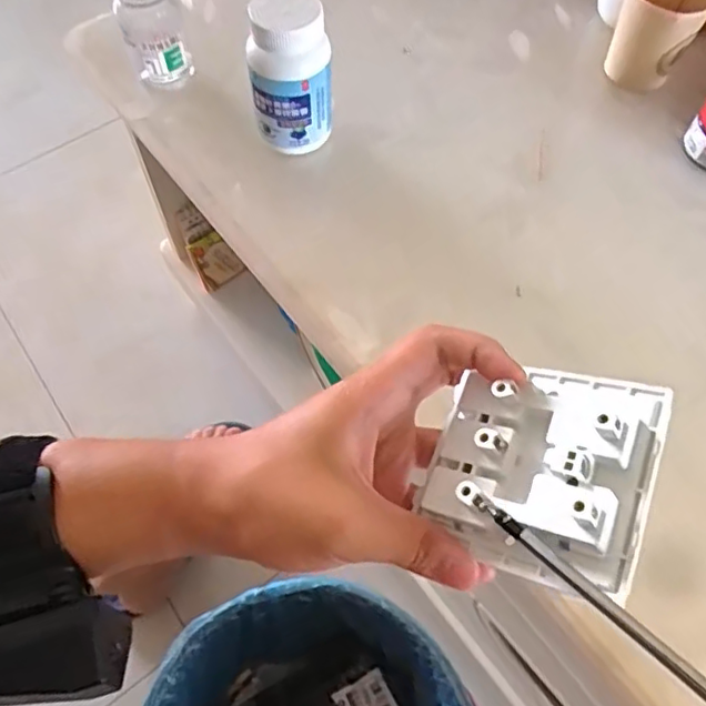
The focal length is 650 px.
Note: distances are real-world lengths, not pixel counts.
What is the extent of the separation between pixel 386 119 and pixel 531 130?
0.388 ft

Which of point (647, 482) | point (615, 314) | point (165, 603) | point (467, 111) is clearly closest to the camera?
point (647, 482)

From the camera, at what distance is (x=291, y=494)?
0.24 m

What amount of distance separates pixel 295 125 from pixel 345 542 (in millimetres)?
347

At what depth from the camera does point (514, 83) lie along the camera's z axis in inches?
21.99

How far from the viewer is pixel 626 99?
56.2 centimetres

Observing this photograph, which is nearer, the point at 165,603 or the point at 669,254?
the point at 669,254

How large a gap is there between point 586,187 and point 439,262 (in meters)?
0.14

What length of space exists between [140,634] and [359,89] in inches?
24.39

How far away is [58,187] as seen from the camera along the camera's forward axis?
0.98 m

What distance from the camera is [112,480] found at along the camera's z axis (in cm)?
25.5

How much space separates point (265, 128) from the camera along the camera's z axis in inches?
19.28

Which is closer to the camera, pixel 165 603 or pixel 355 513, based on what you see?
pixel 355 513

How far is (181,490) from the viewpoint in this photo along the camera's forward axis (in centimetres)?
25.0

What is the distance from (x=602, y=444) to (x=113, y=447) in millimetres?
188

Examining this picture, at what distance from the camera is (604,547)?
226 millimetres

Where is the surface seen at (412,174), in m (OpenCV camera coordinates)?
(0.046, -0.139, 0.505)

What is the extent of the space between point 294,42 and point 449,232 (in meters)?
0.17

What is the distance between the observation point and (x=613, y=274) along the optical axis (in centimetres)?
46.4

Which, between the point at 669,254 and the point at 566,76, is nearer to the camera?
the point at 669,254

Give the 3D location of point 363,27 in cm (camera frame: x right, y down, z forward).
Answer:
(1.0, -30.5, 59.7)

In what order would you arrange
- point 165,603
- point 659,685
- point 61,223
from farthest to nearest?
point 61,223
point 165,603
point 659,685

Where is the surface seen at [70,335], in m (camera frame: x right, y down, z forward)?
(-0.410, -0.026, 0.937)
